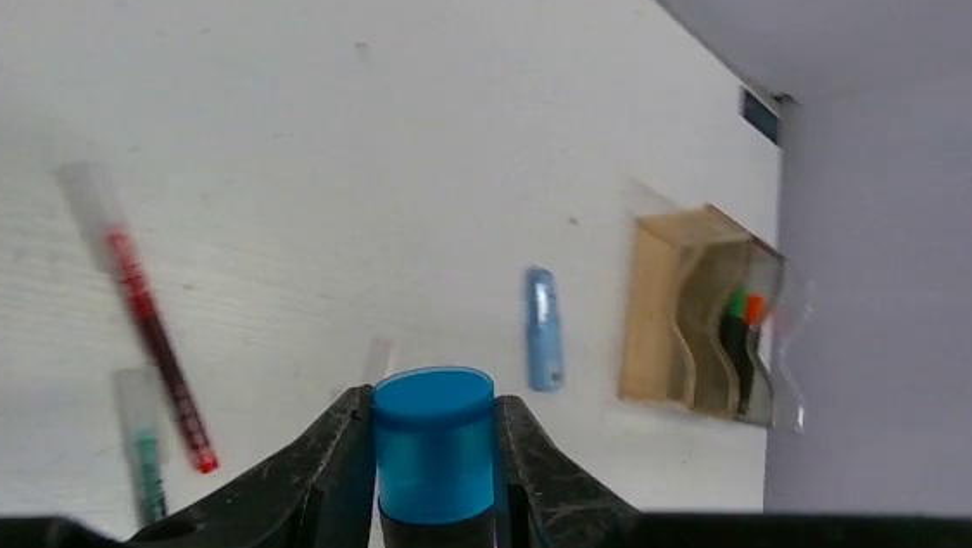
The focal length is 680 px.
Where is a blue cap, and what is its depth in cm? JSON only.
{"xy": [432, 412], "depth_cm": 13.8}
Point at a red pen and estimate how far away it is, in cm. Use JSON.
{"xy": [90, 177], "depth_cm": 27.6}
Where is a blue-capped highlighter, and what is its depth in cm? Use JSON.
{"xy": [544, 320], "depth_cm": 46.7}
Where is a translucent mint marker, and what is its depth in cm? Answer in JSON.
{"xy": [137, 384], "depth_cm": 28.7}
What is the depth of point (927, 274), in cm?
72.3
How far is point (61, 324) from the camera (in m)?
0.27
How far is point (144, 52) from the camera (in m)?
0.29
